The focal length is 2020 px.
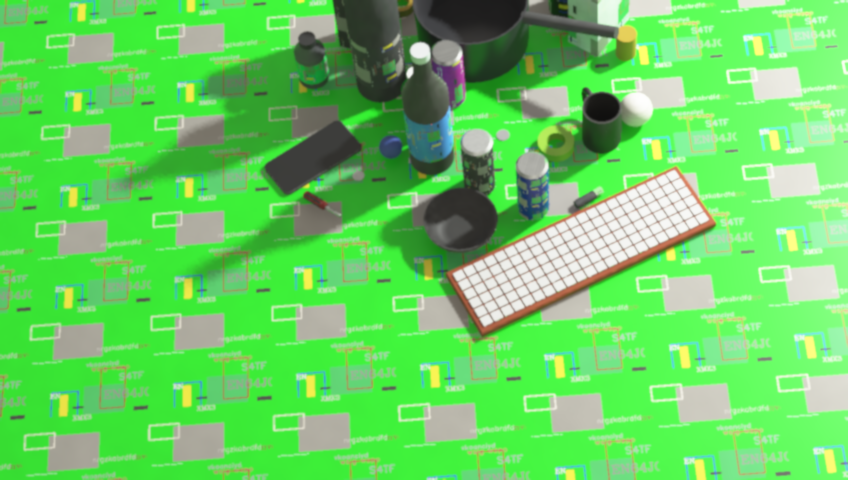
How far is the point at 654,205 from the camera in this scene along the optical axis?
3.34 meters

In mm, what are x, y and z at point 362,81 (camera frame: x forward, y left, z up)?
(3469, 105, 272)

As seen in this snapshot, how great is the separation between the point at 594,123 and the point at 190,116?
0.71 metres

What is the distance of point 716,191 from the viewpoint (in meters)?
3.36

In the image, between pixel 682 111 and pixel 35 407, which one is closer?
pixel 35 407

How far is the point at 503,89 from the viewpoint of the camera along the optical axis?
3.50 m

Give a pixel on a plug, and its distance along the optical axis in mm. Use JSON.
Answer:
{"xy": [588, 197], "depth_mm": 3358}

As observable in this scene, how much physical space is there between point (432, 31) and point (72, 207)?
0.70 meters

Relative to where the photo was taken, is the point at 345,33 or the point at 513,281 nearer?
the point at 513,281

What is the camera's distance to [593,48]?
3511mm

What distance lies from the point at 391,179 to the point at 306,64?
251mm

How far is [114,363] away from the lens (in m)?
3.27

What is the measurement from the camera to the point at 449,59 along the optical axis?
11.077 ft

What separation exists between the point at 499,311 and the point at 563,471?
0.29 m

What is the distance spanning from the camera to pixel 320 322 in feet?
10.78

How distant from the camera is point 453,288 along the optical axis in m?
3.29

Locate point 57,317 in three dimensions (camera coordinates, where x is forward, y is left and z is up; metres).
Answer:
(3.323, 0.602, -0.127)
